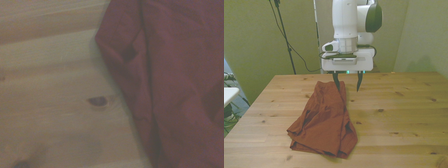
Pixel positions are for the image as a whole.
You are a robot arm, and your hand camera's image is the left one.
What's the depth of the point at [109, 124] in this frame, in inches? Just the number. 10.9
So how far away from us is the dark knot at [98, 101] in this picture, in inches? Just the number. 11.2
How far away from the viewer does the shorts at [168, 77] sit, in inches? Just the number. 11.1
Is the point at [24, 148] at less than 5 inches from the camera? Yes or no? No.
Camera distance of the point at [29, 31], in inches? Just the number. 12.0
